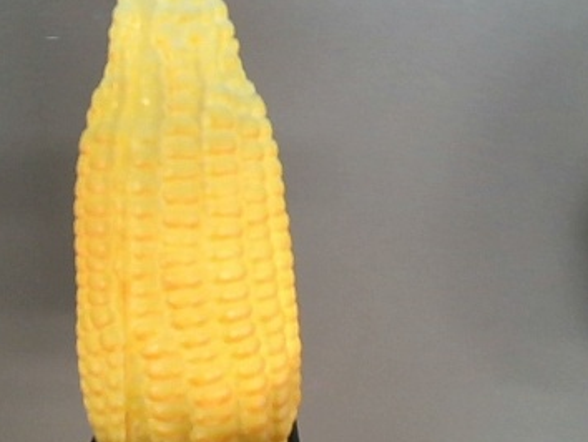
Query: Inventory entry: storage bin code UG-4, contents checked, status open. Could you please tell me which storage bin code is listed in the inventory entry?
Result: UG-4
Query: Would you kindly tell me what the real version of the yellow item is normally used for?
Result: Eating as food.
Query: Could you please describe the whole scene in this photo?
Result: A yellow-orange ear of corn, or a realistic model of one, stands upright on the left side of the view. Behind it is a plain, smooth grey surface, and small dark parts show near the bottom of the corn.
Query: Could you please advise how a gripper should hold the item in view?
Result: Gently, around its sides, without crushing it.
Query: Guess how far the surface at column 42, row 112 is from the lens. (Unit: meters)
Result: 0.310 metres
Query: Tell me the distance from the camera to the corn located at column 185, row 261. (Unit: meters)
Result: 0.118 metres
